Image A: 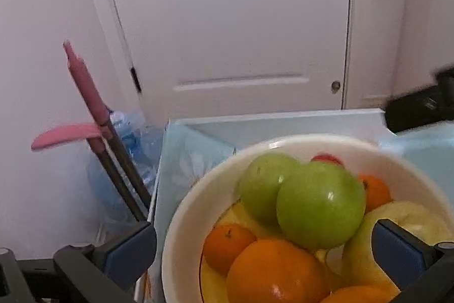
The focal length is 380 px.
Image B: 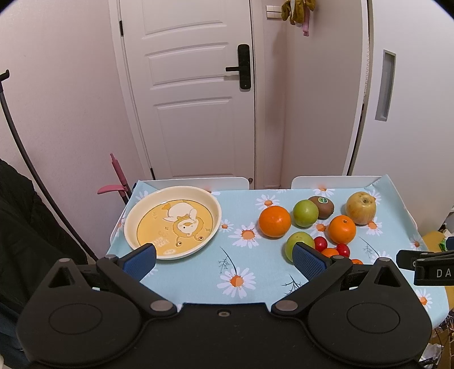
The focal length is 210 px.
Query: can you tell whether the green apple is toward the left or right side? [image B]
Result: right
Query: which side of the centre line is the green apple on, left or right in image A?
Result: right
